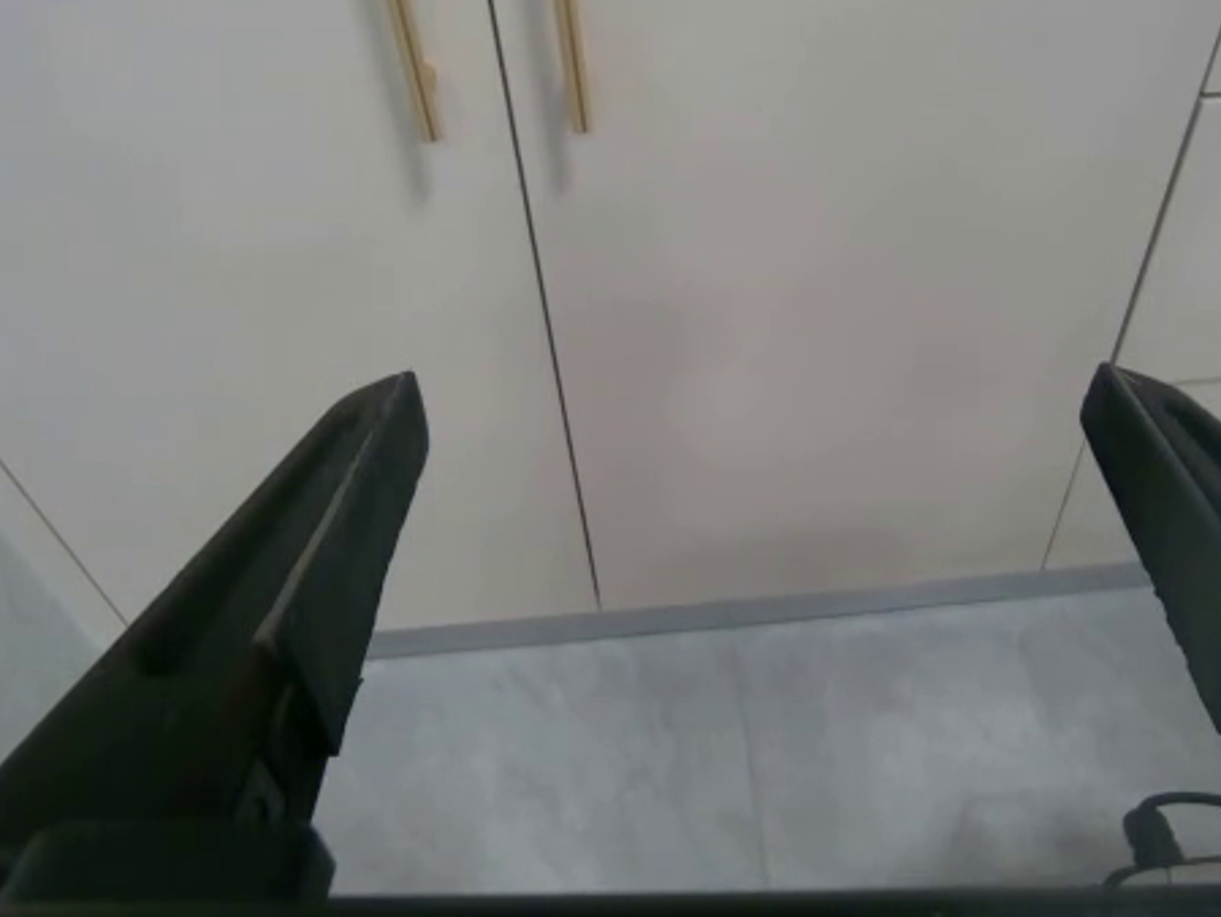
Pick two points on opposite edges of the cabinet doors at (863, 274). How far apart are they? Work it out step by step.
True size ≈ 38.8 cm
Opposite edges: (546, 274), (1132, 274)
Apparent size = 1132 - 546 = 586 px
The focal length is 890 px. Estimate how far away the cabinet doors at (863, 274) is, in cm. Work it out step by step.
Distance from the camera = focal length · true size / apparent size = 890 · 38.8 / 586 = 58.9 cm
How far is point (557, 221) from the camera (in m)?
0.526
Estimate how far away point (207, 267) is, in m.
0.522
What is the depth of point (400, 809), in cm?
75.4
